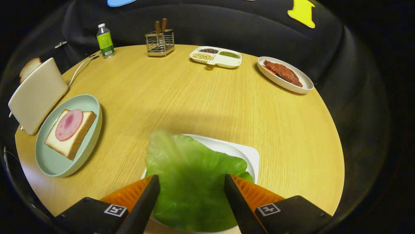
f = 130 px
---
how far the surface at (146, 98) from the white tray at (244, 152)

228 mm

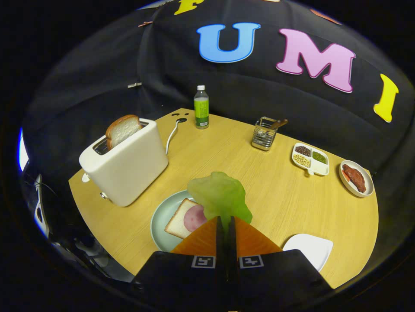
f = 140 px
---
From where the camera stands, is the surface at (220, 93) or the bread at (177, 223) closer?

The bread at (177, 223)

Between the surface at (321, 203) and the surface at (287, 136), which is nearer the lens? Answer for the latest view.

The surface at (321, 203)

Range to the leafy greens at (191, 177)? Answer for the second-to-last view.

140 mm

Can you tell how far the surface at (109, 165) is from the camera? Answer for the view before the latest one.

158 mm

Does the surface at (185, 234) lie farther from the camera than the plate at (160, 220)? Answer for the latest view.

No

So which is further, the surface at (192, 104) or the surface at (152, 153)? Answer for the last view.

The surface at (192, 104)

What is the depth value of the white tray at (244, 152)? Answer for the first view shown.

182 mm

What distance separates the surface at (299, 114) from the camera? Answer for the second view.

527 mm

